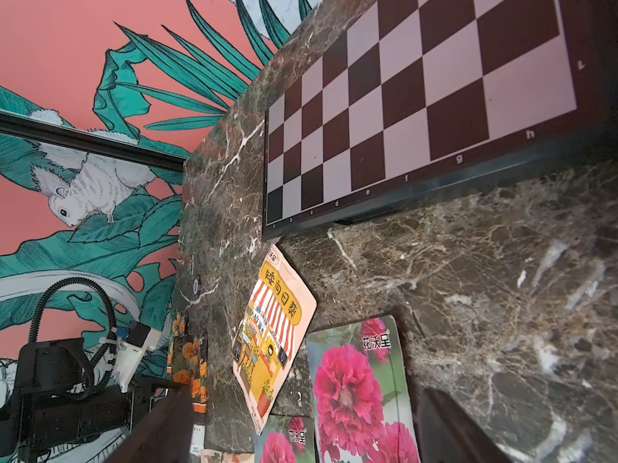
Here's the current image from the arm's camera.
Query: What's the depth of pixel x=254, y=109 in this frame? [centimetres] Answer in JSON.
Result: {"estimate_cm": 45.0}
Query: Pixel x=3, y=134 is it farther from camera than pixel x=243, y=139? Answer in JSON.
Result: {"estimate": true}
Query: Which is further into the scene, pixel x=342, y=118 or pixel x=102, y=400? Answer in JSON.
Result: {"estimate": "pixel x=102, y=400"}
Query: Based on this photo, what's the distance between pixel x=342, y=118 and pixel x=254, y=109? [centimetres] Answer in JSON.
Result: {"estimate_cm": 24.5}
